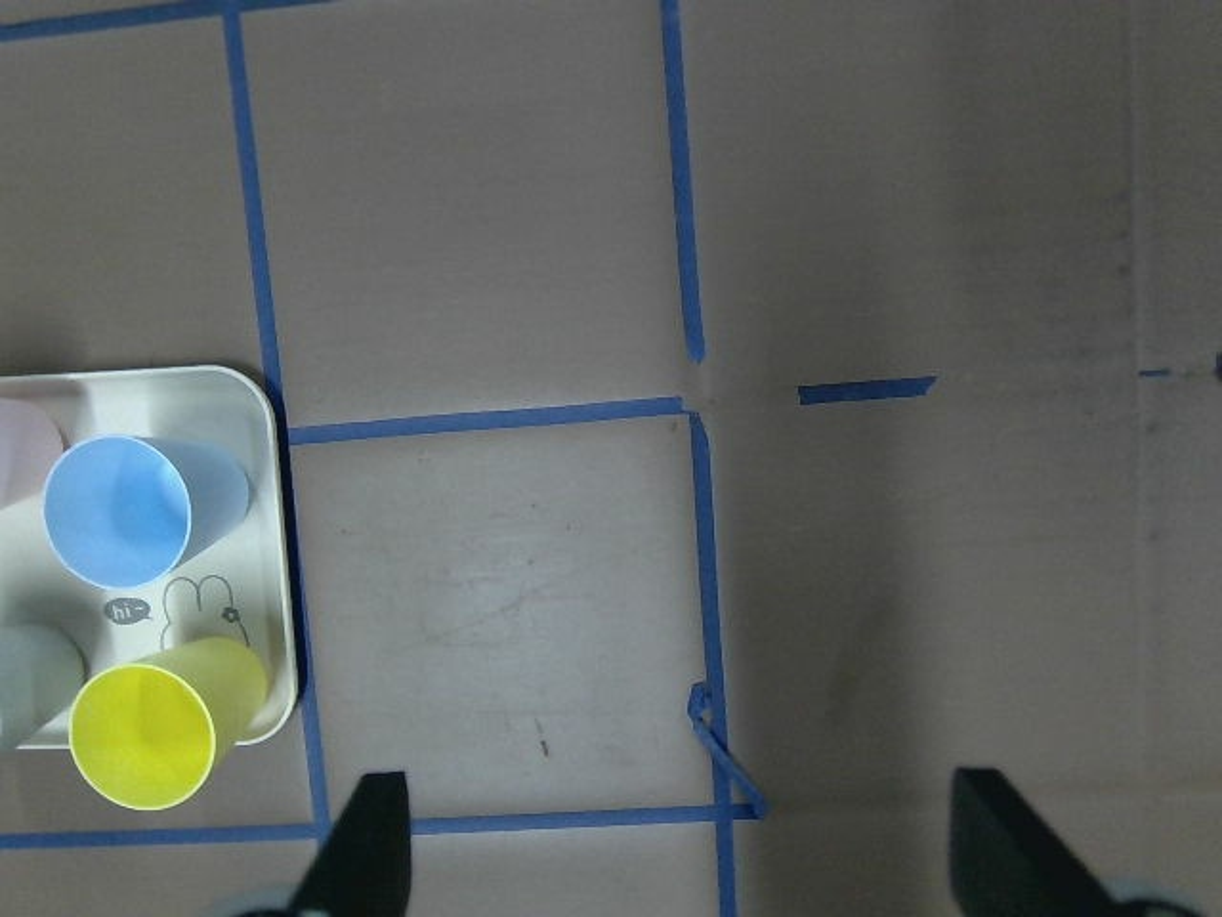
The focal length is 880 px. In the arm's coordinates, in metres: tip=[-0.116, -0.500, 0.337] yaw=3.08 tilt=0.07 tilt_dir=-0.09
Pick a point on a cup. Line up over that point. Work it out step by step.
Cup: pixel (155, 725)
Spot straight below the gripper: (678, 500)
Offset right in the image ≈ -0.288 m
Offset up in the image ≈ -0.119 m
Image right, in the arm's axes = (cos(yaw), sin(yaw)) = (cos(3.08), sin(3.08)) = (-0.998, 0.062)
Image up, in the arm's axes = (-sin(yaw), cos(yaw)) = (-0.062, -0.998)
Move = offset right × image right + offset up × image up = -0.288 × (-0.998, 0.062) + (-0.119) × (-0.062, -0.998) = (0.295, 0.101) m
New position = tip + move = (-0.116, -0.500) + (0.295, 0.101) = (0.179, -0.399) m
Length of the move = √(0.295² + 0.101²) = 0.312 m
Lined up before the move (within 0.02 m)? 0.312 ≥ 0.02, so no
